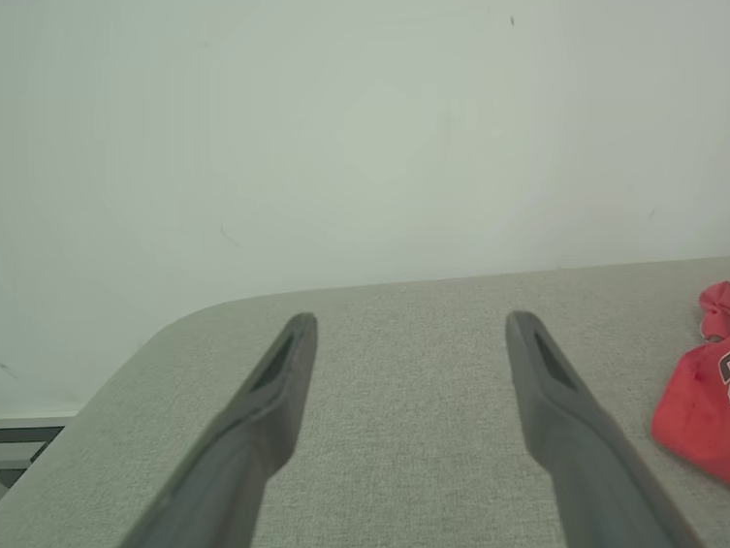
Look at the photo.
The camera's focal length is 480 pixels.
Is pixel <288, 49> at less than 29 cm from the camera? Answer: no
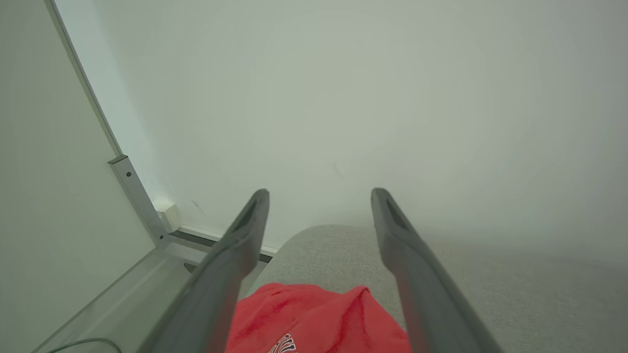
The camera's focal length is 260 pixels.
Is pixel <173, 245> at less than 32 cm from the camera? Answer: no
